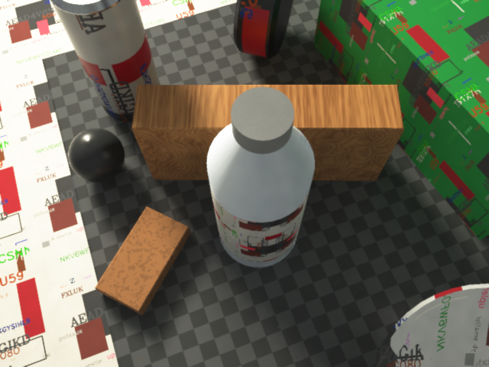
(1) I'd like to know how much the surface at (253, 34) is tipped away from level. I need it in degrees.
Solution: 77
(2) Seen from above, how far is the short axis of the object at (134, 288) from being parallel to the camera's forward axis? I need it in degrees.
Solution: 63
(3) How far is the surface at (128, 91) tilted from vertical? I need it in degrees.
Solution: 0
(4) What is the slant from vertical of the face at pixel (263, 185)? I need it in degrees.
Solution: 28
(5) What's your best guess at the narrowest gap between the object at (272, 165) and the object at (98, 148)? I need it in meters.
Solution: 0.086
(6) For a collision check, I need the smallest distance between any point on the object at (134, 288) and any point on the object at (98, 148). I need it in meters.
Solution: 0.037
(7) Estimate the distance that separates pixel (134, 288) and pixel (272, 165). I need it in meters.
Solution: 0.161
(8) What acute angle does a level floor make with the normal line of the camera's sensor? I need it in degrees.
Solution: 65
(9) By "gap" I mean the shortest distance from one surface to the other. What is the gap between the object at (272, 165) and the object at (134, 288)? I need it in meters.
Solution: 0.022
